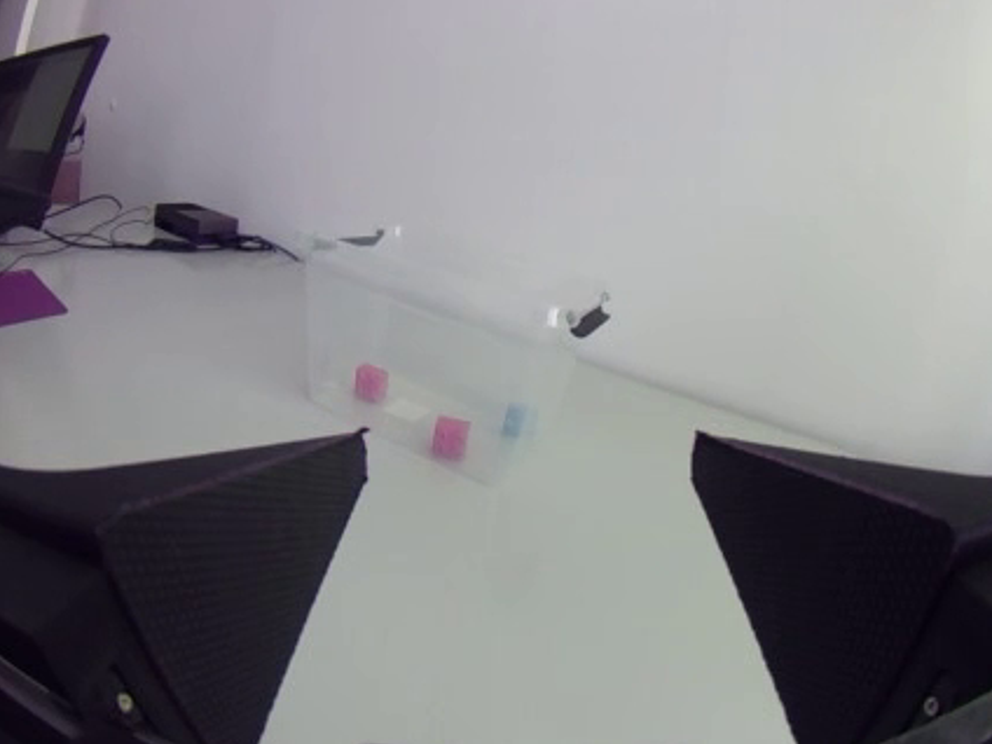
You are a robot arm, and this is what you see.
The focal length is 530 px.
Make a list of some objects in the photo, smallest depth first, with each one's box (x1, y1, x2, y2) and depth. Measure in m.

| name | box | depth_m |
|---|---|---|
| light blue cube | [501, 405, 533, 438] | 0.437 |
| clear plastic box | [306, 229, 608, 482] | 0.444 |
| pink cube | [433, 416, 470, 461] | 0.466 |
| pink cube | [356, 363, 388, 402] | 0.485 |
| black power adapter | [152, 204, 239, 246] | 0.989 |

